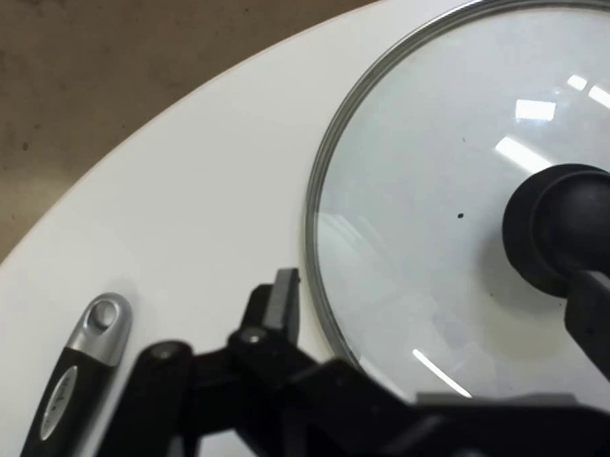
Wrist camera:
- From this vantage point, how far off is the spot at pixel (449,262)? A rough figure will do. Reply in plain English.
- Seen from the camera, the spot at pixel (449,262) lies at a depth of 0.25 m.
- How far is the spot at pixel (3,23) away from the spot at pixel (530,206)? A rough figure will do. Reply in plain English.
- The segment joining the spot at pixel (3,23) and the spot at pixel (530,206) has a length of 1.39 m.
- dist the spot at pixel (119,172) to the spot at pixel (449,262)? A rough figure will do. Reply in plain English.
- The estimated distance from the spot at pixel (449,262) to the spot at pixel (119,172) is 0.20 m.
